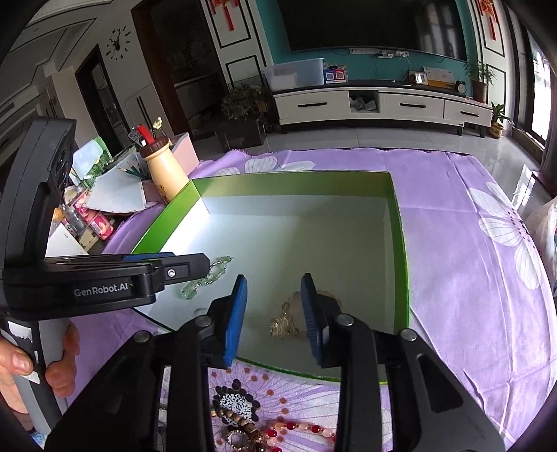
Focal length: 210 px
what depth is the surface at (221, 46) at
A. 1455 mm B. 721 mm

A

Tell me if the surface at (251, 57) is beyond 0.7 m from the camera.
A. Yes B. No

A

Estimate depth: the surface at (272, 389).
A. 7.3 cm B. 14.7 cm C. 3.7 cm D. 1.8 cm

B

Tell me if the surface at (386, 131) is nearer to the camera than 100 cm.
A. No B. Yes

A

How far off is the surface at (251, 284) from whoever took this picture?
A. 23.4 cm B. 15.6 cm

A

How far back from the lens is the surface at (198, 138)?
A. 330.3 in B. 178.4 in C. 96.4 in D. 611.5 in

C

